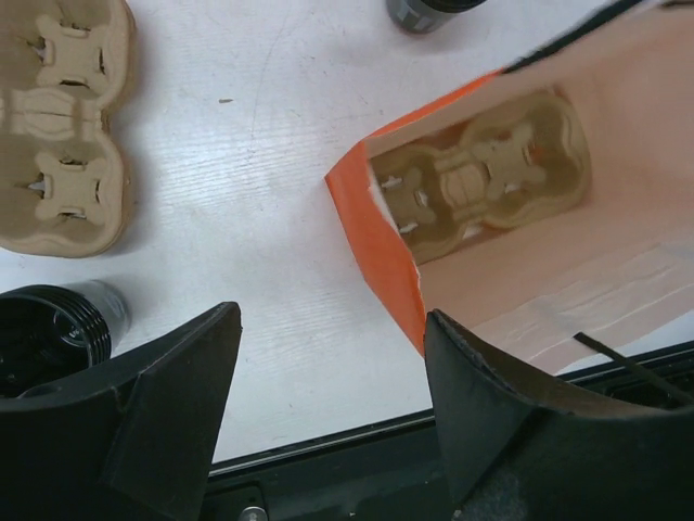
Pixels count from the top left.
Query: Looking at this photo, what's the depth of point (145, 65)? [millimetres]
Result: 374 mm
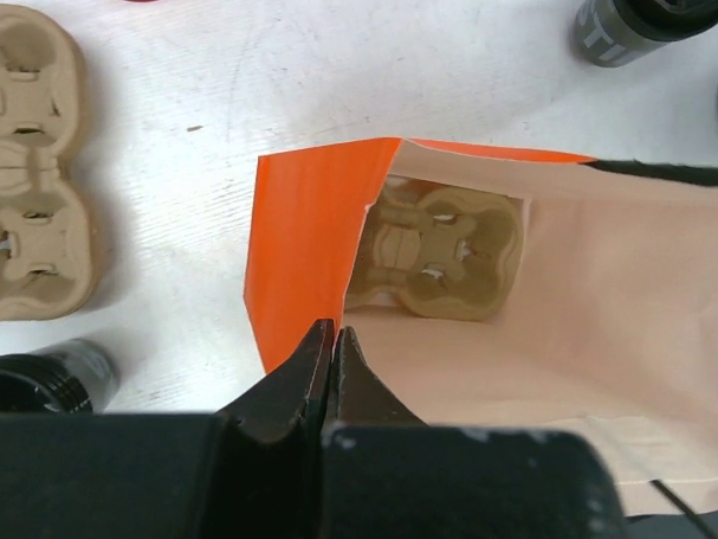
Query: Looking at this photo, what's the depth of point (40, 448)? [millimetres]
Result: 31 mm
